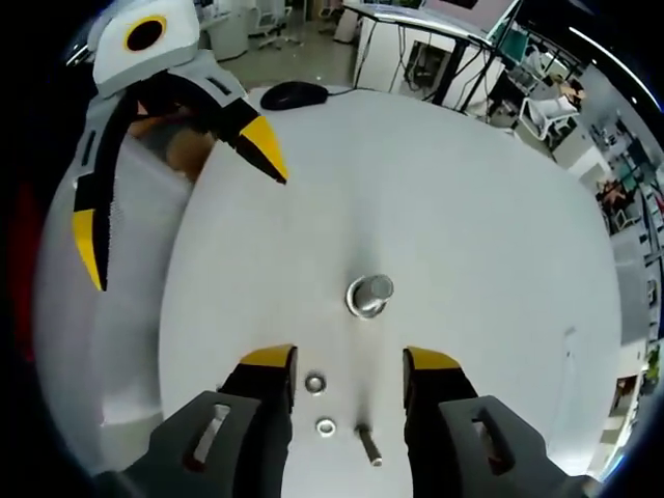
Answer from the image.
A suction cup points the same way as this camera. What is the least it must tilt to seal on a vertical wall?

69 deg

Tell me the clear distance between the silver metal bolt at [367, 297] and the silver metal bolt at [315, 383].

6.3 centimetres

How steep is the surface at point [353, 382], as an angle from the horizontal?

0 deg

